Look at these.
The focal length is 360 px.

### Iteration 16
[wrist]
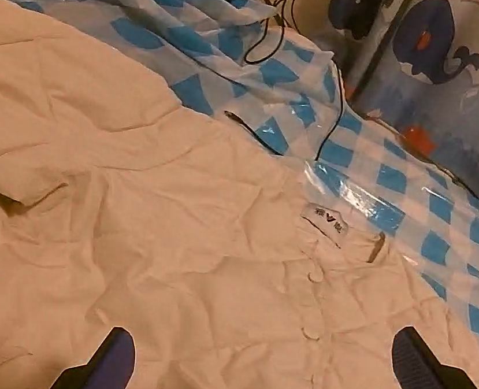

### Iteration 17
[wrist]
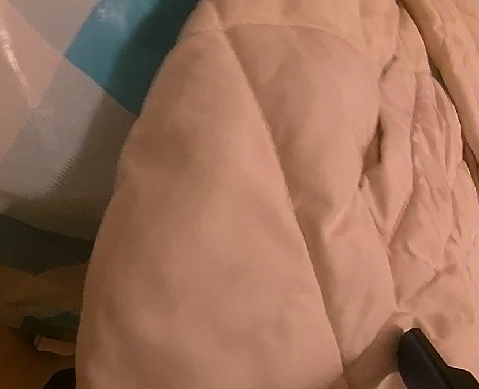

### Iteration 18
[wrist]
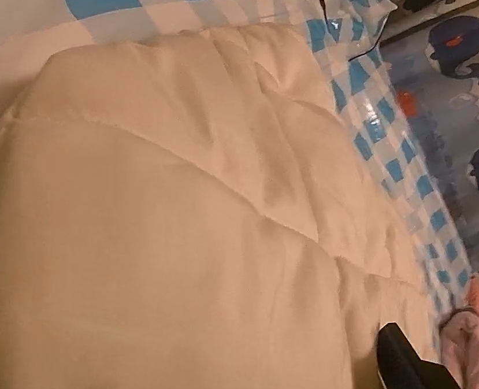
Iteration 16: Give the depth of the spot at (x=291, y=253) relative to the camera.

approx. 34.2 centimetres

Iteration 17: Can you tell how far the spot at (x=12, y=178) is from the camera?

approx. 8.3 centimetres

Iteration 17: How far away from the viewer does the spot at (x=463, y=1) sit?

approx. 29.0 centimetres

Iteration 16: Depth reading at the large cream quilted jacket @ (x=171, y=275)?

approx. 23.6 centimetres

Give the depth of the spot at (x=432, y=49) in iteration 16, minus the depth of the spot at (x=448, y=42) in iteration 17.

49.2 centimetres

